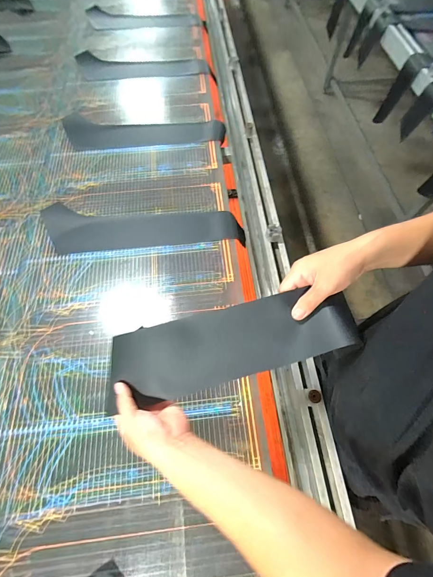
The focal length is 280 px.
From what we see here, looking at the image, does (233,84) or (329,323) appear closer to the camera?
(329,323)

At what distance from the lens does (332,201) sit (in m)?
1.694

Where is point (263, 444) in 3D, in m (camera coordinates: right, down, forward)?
(0.091, 0.302, 0.545)

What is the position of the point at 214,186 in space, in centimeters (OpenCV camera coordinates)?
(-0.4, -30.1, 80.8)

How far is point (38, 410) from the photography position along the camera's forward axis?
0.567 metres

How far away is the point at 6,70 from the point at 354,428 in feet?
5.331

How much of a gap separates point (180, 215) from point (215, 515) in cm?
65.2

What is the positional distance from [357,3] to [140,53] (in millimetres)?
1167

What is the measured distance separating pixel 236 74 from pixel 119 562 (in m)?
1.386

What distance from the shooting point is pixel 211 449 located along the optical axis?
0.366m

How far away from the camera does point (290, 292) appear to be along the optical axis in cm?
41.3

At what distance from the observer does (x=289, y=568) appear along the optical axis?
0.883ft

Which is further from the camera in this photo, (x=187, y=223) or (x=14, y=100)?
(x=14, y=100)

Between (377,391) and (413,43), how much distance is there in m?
1.580

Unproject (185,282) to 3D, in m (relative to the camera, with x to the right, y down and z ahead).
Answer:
(-0.076, -0.015, 0.682)

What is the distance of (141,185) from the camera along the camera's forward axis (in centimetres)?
81.4

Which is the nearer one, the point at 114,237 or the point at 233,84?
the point at 114,237

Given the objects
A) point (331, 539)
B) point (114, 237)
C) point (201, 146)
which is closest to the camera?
point (331, 539)

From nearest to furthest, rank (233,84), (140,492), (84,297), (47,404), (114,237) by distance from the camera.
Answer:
(140,492), (47,404), (84,297), (114,237), (233,84)

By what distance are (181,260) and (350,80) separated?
7.816ft

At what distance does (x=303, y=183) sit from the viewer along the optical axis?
173.2cm

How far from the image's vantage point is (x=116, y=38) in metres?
1.173

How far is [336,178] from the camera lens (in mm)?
1740
